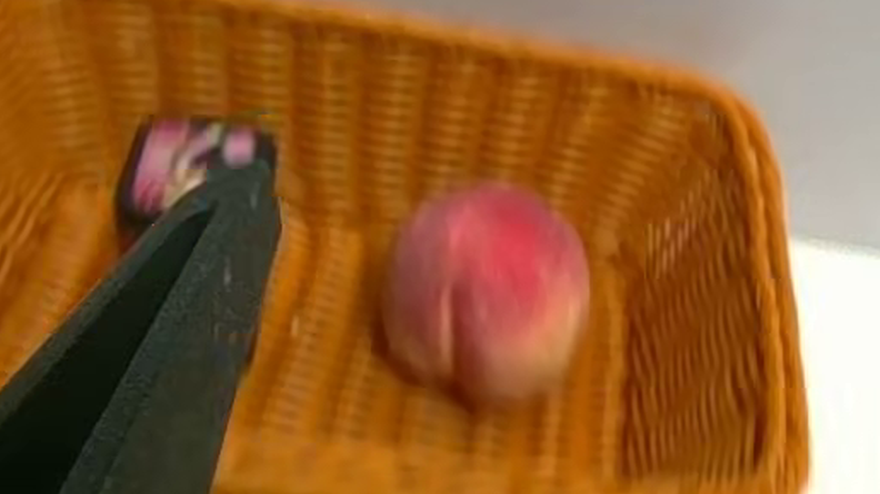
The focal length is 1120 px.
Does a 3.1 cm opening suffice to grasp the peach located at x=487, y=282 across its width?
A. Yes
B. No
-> B. No
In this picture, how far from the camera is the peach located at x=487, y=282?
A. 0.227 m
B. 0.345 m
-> B. 0.345 m
